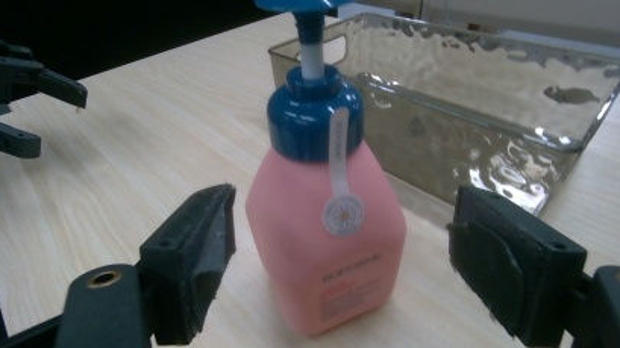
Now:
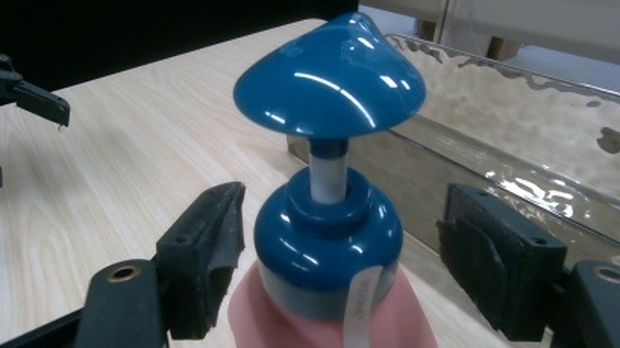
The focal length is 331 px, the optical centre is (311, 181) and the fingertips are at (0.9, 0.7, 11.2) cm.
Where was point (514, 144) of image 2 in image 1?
[475, 100]
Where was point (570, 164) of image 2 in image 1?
[523, 113]
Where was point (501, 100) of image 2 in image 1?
[460, 63]
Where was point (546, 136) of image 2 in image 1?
[500, 91]
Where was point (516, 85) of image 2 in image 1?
[471, 48]
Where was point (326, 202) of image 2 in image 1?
[311, 78]
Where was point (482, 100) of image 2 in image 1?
[445, 64]
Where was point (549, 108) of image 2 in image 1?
[499, 65]
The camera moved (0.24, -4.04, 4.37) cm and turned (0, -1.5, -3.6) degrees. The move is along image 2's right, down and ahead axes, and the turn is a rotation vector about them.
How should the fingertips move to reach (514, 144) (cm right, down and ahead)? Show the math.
In image 1: (475, 100)
Lens distortion: small
With the camera's turn undone = (475, 100) rotated by (0, 1.5, 3.6) degrees = (491, 110)
Disparity in y = 110 − 144 = -34 px
Pixels from centre = 110 − 181 = -71 px
Depth = (focal length × move down − pixels from centre × move ahead) / disparity = (331 × (-4.04) − (-71) × 4.37) / (-34) = (-1337.24 − (-310.27)) / (-34) = -1026.97 / (-34) = 30.2 cm
Right of the camera ≈ 18.7 cm
Down from the camera ≈ -3.4 cm
Offset = (right, down, depth) − fingertips = (18.7, -3.4, 30.2) − (0.9, 0.7, 11.2) = (17.8, -4.1, 19.0) cm
Between the fingers? no
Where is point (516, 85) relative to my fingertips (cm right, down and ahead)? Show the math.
In image 1: (471, 48)
Lens distortion: small
With the camera's turn undone = (471, 48) rotated by (0, 1.5, 3.6) degrees = (490, 57)
Disparity in y = 57 − 85 = -28 px
Pixels from centre = 57 − 181 = -124 px
Depth = (focal length × move down − pixels from centre × move ahead) / disparity = (331 × (-4.04) − (-124) × 4.37) / (-28) = (-1337.24 − (-541.88)) / (-28) = -795.36 / (-28) = 28.4 cm
Right of the camera ≈ 17.7 cm
Down from the camera ≈ -8.4 cm
Offset = (right, down, depth) − fingertips = (17.7, -8.4, 28.4) − (0.9, 0.7, 11.2) = (16.8, -9.1, 17.2) cm
Between the fingers? no
